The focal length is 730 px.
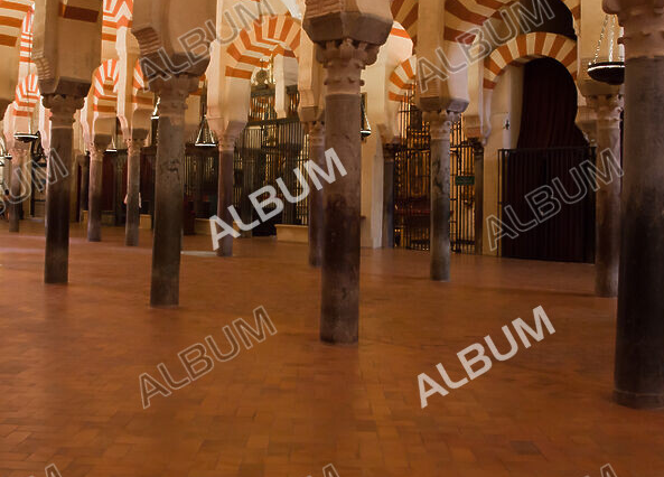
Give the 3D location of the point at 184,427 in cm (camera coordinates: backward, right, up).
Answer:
(-313, -63, -80)

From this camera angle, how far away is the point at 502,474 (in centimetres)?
274

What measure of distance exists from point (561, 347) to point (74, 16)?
5.78 m

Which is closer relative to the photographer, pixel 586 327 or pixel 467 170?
pixel 586 327

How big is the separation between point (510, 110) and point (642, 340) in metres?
11.2

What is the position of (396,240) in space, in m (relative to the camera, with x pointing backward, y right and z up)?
(-15.62, 1.36, -0.02)

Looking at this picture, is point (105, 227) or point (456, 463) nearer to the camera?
point (456, 463)

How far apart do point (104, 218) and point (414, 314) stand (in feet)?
59.5

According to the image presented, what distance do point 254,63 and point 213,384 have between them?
31.1ft

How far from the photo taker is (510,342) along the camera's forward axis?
522 cm

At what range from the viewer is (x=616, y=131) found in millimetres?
7883

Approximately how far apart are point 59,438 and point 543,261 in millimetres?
11185

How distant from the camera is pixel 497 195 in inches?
558

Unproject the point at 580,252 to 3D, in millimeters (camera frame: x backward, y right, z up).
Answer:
(-13186, 4336, -226)

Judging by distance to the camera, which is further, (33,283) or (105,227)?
(105,227)

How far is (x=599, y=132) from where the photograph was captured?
793 centimetres

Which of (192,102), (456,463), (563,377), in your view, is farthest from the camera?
(192,102)

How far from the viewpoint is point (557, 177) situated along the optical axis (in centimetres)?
1365

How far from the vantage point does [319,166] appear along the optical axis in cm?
924

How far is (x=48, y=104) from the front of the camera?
24.5ft

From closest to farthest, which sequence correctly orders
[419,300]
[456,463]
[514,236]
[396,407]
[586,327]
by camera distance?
[456,463] → [396,407] → [586,327] → [419,300] → [514,236]

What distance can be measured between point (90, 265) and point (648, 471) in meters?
8.08

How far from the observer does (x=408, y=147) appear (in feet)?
50.5
